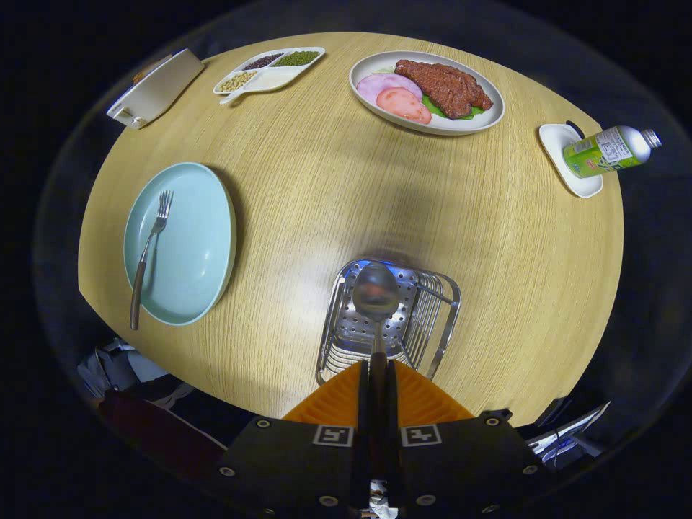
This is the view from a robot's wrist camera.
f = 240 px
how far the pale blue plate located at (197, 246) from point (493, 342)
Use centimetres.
36.6 cm.

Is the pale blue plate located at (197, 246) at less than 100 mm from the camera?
Nope.

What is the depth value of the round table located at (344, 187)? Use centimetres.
23.1 cm.

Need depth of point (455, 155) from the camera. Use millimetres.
220 mm.

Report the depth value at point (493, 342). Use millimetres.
217 mm.

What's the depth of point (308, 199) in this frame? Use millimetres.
233 mm.

